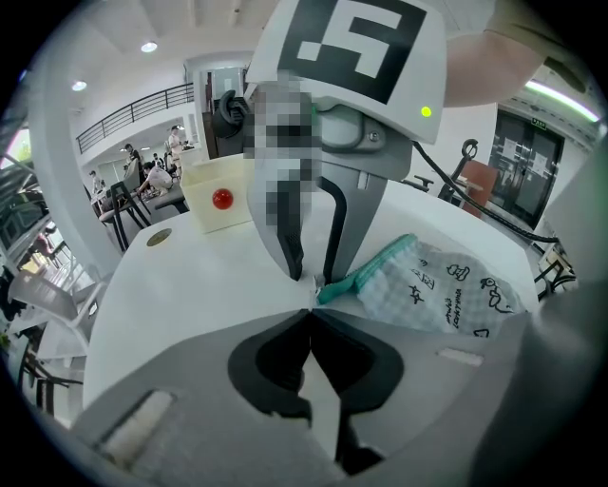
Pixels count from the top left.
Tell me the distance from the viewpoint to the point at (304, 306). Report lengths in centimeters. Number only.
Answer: 11.5
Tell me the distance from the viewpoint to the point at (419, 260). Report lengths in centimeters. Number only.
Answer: 14.0
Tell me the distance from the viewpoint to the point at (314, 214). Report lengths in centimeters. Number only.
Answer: 25.0
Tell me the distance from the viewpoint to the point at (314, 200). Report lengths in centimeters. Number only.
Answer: 30.3
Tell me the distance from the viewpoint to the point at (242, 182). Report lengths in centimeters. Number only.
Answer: 19.4
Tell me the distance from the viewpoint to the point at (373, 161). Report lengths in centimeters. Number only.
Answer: 9.1
